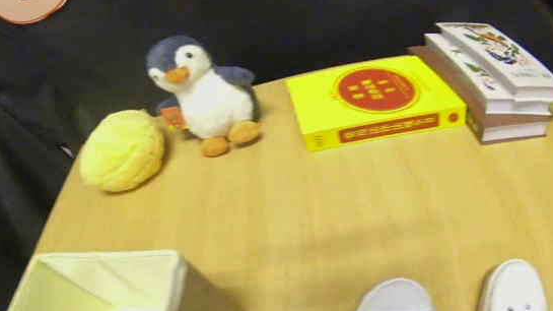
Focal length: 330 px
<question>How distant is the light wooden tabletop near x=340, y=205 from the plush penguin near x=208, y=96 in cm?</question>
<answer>About 27.1 centimeters apart.</answer>
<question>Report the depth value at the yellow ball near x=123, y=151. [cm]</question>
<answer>About 50.2 centimeters from the camera.</answer>
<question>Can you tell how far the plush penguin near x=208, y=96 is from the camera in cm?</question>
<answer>The depth is 51.7 centimeters.</answer>
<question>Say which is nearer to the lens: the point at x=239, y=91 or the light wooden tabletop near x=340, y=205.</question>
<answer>The light wooden tabletop near x=340, y=205 is closer.</answer>
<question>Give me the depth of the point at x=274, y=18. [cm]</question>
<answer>66.9 centimeters from the camera.</answer>
